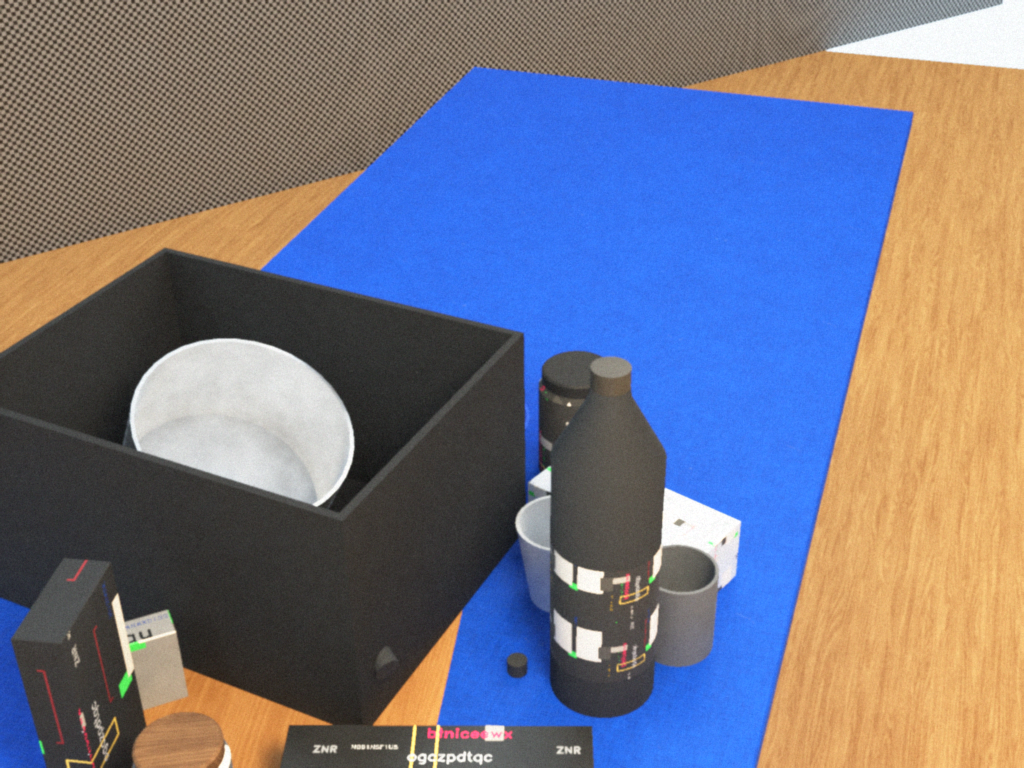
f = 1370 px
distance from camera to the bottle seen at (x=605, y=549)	1.03 m
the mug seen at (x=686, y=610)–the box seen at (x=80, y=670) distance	0.48 m
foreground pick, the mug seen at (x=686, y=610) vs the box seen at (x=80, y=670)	the box
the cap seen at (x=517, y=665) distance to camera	1.16 m
